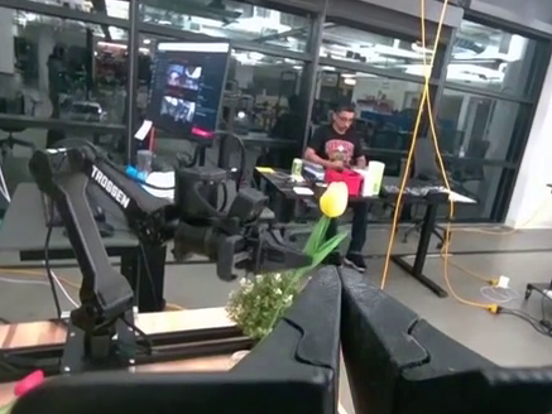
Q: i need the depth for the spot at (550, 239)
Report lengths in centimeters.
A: about 491.8 cm
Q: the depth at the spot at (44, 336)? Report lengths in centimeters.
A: about 83.6 cm
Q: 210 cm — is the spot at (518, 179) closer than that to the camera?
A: nope
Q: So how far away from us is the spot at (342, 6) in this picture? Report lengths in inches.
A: about 143.8 in
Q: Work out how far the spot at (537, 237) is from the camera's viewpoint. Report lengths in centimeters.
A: about 491.2 cm
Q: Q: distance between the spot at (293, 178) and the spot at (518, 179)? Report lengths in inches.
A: about 150.3 in
